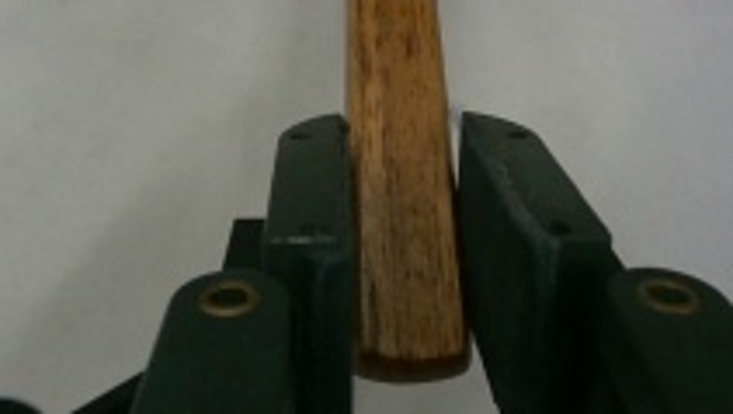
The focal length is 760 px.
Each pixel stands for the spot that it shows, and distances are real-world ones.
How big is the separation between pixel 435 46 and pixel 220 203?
55mm

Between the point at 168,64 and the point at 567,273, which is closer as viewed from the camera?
the point at 567,273

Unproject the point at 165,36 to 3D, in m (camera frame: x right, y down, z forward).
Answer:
(-0.039, -0.033, 0.144)

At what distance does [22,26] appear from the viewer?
14.1 cm

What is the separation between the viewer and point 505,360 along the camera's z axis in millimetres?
79

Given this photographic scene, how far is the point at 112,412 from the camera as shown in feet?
0.214

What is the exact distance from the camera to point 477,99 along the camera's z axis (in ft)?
0.483

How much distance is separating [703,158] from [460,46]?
52mm

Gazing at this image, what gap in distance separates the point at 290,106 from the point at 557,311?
0.082m

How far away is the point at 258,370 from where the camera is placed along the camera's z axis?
60 mm

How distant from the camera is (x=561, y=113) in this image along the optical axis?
5.84 inches

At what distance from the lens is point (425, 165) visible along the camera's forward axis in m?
0.091

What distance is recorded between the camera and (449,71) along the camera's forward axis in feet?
0.487

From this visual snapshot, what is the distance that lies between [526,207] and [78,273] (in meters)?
0.085

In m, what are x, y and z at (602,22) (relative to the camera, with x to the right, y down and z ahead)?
(0.049, -0.039, 0.156)

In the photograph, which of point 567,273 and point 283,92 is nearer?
point 567,273
